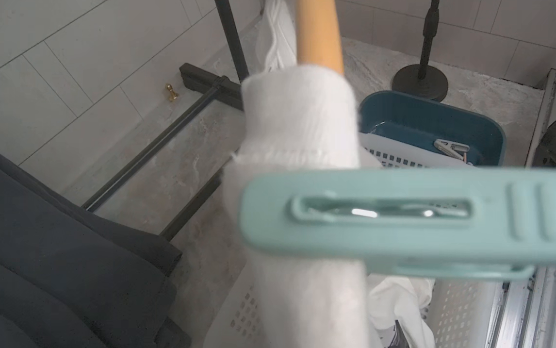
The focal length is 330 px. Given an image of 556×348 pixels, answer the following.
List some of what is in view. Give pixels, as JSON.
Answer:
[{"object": "mint green clothespin", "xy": [484, 228]}, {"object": "hanger", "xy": [316, 11]}]

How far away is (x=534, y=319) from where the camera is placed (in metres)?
0.368

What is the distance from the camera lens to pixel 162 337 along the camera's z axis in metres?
0.429

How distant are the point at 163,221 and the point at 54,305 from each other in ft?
0.671

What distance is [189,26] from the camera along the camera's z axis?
2.563 feet

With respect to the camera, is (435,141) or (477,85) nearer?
(435,141)

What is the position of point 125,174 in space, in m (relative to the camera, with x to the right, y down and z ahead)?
(-0.261, 0.004, 0.636)

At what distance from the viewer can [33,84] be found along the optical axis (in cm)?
59.9

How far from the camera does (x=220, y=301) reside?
1.554 feet

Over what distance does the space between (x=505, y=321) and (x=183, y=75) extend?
738mm

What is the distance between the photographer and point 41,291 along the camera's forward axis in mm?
382

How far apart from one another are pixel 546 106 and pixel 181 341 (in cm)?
72.5

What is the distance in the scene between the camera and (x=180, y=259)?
20.75 inches

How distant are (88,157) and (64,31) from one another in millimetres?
212

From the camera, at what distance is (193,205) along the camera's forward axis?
1.839 ft

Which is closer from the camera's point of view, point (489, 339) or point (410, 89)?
point (489, 339)

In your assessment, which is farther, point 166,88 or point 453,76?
point 166,88

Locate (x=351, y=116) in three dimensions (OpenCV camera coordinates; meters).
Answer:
(0.016, -0.012, 0.069)
